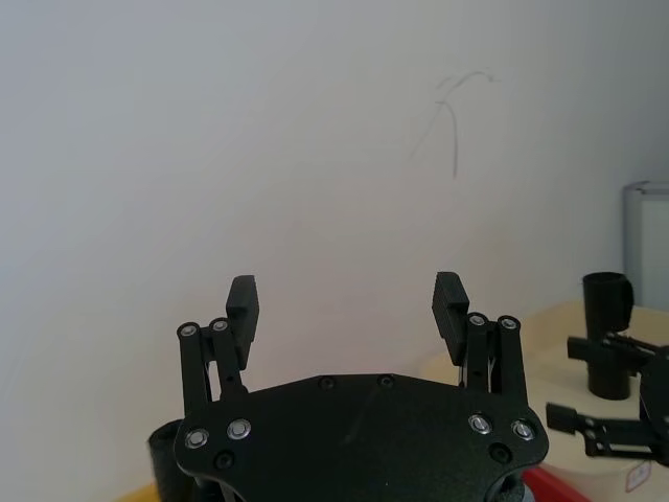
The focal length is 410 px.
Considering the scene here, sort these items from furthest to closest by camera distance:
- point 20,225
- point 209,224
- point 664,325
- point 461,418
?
point 664,325 → point 209,224 → point 20,225 → point 461,418

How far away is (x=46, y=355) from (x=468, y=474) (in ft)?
1.445

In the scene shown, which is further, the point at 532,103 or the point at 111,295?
the point at 532,103

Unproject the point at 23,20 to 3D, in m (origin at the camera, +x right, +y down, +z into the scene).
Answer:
(-0.268, -0.200, 0.353)

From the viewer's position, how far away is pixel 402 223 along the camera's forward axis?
23.27 inches

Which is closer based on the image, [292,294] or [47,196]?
[47,196]

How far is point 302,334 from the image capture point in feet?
1.749

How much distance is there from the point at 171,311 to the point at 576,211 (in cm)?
69.4

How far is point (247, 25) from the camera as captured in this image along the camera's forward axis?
0.437 m

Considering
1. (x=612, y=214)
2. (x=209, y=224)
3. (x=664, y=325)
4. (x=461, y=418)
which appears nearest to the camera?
(x=461, y=418)

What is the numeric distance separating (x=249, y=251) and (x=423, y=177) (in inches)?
10.56

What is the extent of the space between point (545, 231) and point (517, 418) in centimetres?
68.7

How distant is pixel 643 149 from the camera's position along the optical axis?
801 millimetres

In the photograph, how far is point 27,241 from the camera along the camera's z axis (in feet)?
1.250

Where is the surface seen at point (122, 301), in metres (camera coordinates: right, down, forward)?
(-0.221, 0.052, 0.428)

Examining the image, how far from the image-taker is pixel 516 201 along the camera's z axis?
0.670 meters

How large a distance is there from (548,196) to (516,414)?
0.687m

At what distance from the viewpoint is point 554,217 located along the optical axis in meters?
0.714

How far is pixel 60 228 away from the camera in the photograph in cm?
39.1

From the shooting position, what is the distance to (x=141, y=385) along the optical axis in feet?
1.451

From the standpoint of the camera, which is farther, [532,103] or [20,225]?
[532,103]

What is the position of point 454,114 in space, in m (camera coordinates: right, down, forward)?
(0.172, -0.197, 0.586)

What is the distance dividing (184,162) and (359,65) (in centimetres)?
24.4
